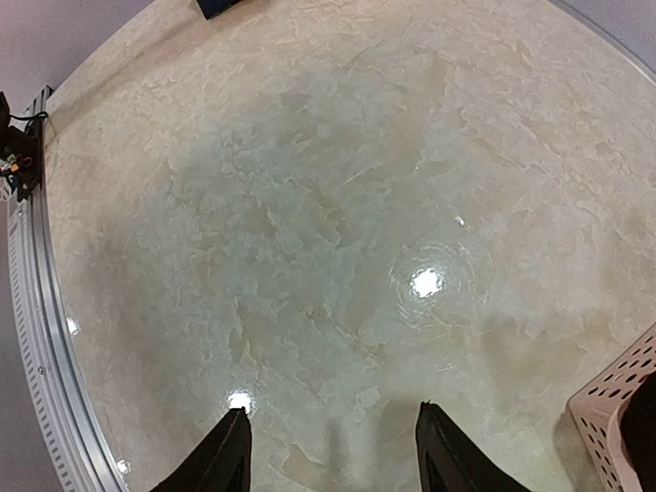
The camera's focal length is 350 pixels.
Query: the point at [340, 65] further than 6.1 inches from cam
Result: Yes
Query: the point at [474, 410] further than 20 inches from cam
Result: No
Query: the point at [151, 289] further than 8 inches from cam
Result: Yes
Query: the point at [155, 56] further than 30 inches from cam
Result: No
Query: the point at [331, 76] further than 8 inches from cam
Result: Yes
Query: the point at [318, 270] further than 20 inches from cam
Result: No
